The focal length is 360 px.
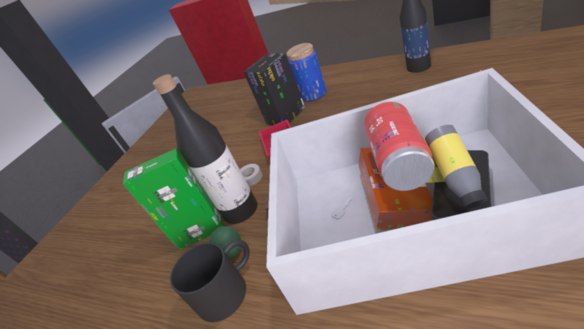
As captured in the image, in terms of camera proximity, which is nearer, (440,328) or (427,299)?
(440,328)

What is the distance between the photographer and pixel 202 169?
2.025ft

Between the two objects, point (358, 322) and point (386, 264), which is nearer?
point (386, 264)

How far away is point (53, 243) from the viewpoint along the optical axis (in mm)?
859

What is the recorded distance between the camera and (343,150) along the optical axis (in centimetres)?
69.5

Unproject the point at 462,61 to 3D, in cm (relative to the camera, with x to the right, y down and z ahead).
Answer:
(41.9, -25.4, 88.3)

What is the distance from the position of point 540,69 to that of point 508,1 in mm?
2040

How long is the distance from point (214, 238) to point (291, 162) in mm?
208

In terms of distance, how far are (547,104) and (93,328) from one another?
0.916 meters

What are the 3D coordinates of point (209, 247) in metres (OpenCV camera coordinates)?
(-0.131, 0.131, 0.572)

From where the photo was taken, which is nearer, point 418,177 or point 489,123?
point 418,177

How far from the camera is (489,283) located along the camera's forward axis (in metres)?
0.463

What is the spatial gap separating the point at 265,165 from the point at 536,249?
53.4 cm

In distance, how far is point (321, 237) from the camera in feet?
1.989

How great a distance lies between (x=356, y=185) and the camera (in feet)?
2.204

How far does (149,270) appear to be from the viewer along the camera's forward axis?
0.684m

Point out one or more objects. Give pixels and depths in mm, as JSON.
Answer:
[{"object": "jar", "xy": [398, 147], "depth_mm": 483}, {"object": "mug", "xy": [202, 271], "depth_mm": 599}, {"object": "box", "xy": [173, 198], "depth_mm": 633}]

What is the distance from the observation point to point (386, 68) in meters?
0.977
